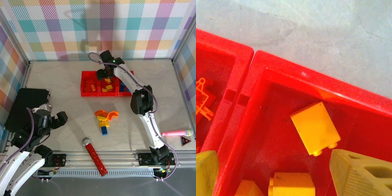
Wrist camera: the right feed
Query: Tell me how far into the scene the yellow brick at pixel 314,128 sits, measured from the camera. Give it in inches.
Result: Roughly 5.7 inches from the viewpoint.
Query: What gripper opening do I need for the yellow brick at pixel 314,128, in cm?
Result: Roughly 3.1 centimetres.
